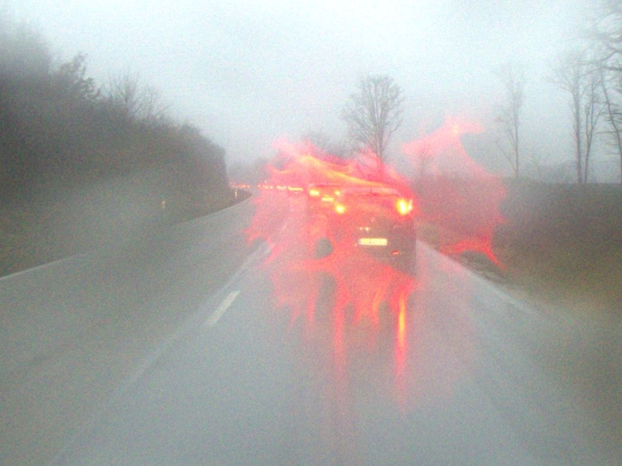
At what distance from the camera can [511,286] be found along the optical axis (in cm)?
1622

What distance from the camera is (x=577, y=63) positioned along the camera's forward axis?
101 feet

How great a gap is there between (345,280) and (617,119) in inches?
473

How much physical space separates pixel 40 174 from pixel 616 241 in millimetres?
19216

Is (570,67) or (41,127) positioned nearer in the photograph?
(570,67)

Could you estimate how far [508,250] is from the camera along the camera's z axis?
2413 cm

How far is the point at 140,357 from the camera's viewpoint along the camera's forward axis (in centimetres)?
931

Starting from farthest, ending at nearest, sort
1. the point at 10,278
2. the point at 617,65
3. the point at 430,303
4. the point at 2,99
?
the point at 2,99, the point at 617,65, the point at 430,303, the point at 10,278

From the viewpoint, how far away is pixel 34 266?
19.4 meters

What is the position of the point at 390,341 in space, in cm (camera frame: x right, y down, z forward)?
(140, 182, 1866)

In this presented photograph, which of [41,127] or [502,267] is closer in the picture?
[502,267]

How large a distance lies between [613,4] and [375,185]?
10160mm

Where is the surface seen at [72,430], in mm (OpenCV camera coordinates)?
(-1479, 1169, 6726)

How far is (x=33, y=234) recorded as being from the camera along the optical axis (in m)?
30.3

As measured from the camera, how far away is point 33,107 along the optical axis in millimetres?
37804

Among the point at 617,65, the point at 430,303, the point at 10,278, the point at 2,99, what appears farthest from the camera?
the point at 2,99

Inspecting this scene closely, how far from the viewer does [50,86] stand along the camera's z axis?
38.0 metres

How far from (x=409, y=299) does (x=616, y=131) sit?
39.9ft

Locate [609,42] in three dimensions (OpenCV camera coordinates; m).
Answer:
(8.03, -4.86, 27.97)

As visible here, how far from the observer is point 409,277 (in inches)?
735

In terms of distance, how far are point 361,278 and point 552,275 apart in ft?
11.0

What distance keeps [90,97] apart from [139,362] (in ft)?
142

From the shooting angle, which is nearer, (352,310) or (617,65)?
(352,310)
